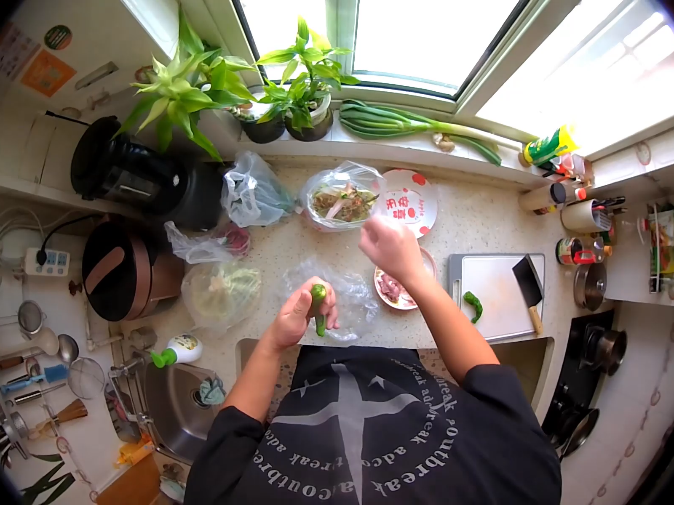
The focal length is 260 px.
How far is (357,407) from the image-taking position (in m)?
0.323

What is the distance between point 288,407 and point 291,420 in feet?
0.167

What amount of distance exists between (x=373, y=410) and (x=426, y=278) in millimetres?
218

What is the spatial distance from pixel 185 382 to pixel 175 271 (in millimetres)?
634

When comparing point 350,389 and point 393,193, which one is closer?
point 350,389

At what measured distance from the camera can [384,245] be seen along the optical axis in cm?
41.0

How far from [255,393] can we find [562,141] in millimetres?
831

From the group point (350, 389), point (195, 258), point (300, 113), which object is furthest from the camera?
point (195, 258)

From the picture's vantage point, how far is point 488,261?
2.385 feet

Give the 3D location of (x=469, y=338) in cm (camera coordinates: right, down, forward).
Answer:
(21.4, 13.9, 36.4)

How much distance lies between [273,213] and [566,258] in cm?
101.9

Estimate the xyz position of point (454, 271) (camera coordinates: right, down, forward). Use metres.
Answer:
(0.353, 0.058, 0.726)

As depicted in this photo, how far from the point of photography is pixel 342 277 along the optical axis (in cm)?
71.8

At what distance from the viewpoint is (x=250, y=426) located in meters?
0.344

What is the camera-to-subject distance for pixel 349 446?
23.8cm

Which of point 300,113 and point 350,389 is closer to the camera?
point 350,389

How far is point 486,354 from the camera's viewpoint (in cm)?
36.1

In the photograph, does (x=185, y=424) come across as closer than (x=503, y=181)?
No

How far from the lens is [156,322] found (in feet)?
2.416

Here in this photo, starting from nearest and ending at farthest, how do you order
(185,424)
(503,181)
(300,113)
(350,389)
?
(350,389) → (300,113) → (503,181) → (185,424)

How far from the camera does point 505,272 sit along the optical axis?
725mm

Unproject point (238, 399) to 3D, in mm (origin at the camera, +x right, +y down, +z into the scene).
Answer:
(-166, 250, 367)

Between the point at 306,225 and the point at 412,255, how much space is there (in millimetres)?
412
